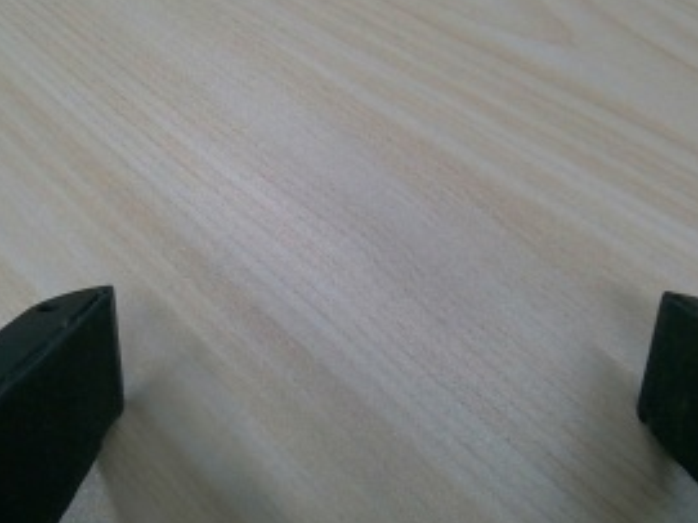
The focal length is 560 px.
**Question:** Can you tell me which is farther away, the point at column 516, row 217 or the point at column 300, row 480? Answer in a sentence.
**Answer:** Of the point at column 516, row 217 and the point at column 300, row 480, the more distant from the viewpoint is the point at column 516, row 217.

**Question:** Which is closer to the camera if you compare the point at column 86, row 83 and the point at column 251, row 310? Answer in a sentence.
**Answer:** In the comparison between the point at column 86, row 83 and the point at column 251, row 310, the closer to the camera is the point at column 251, row 310.

**Question:** What is the distance between the camera and the point at column 343, row 202? Answer in a sentence.
**Answer:** The depth of the point at column 343, row 202 is 11.9 centimeters.

**Question:** Where along the depth axis is the point at column 441, row 349, counting from the camera? Answer in a sentence.
**Answer:** Along the camera's viewing axis, the point at column 441, row 349 is 10.5 centimeters out.

**Question:** What's the distance to the point at column 606, row 418 from the camera position? Answer in a sentence.
**Answer:** Measured from the camera, the point at column 606, row 418 is 10.0 centimeters away.

**Question:** Say how far the point at column 516, row 217 is from the point at column 441, row 349. Answer in a sentence.
**Answer:** The point at column 441, row 349 lies at a distance from the point at column 516, row 217 of about 3.4 centimeters.

**Question:** Estimate how far the point at column 86, row 83 lies from the point at column 606, row 418 in the physical scene. Answer in a sentence.
**Answer:** As the crow flies, the point at column 606, row 418 to the point at column 86, row 83 is 13.3 centimeters.

